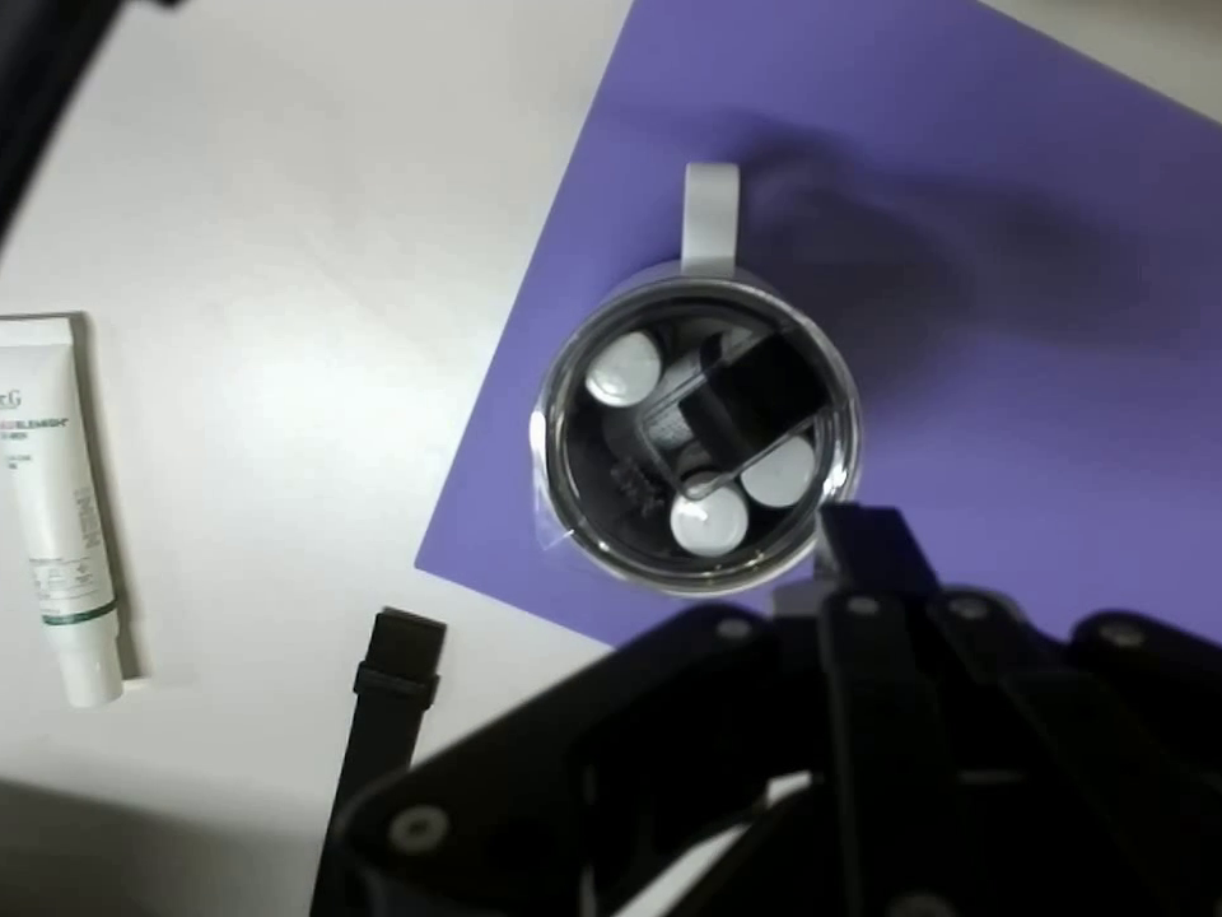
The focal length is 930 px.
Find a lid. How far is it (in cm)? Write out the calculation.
Position in the image: (625, 367)
Edge pixels: (597, 400), (655, 342)
Apparent size = √((655 - 597)² + (400 - 342)²) = 82 px
True size ≈ 2.1 cm
Distance from the camera = focal length · true size / apparent size = 930 · 2.1 / 82 = 23.8 cm
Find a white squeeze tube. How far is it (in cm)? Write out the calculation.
Position in the image: (26, 345)
Edge pixels: (20, 320), (81, 705)
Apparent size = √((81 - 20)² + (705 - 320)²) = 390 px
True size ≈ 14.2 cm
Distance from the camera = focal length · true size / apparent size = 930 · 14.2 / 390 = 33.9 cm
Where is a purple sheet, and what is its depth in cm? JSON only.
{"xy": [1164, 341], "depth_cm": 33.6}
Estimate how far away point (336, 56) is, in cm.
30.6
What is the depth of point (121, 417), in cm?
33.8
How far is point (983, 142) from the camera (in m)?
0.32
